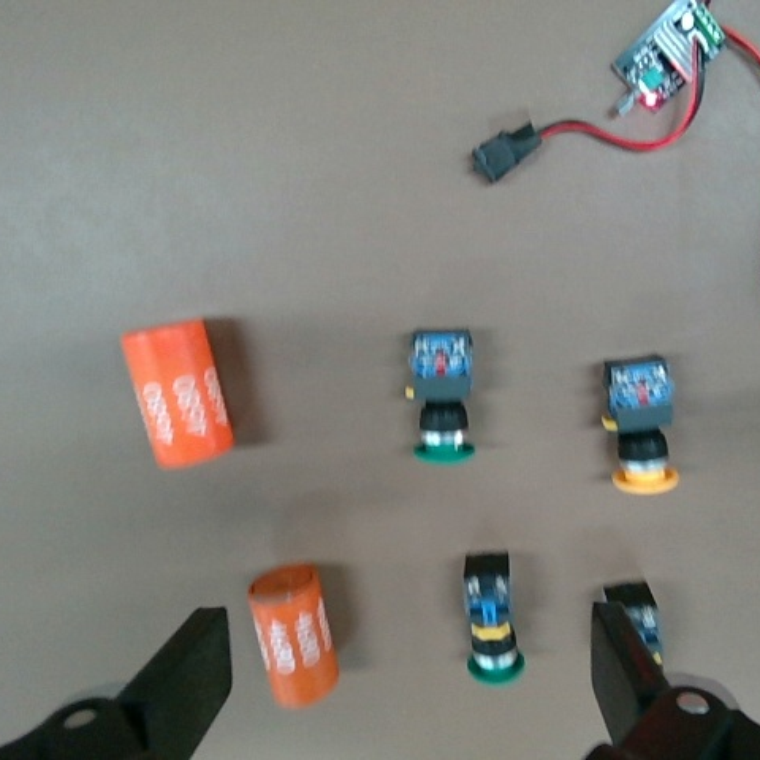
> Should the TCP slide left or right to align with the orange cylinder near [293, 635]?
Left
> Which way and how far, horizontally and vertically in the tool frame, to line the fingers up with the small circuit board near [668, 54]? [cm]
12.5 centimeters right; 22.4 centimeters up
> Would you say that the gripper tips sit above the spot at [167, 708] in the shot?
Yes
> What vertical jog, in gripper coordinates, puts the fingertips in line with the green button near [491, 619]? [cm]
10.2 centimeters down
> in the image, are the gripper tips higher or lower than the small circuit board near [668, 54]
Lower
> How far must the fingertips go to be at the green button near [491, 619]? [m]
About 0.237 meters
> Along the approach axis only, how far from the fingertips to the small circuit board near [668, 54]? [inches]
About 7.1 inches
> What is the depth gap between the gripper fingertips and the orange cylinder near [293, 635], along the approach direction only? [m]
About 0.213 meters
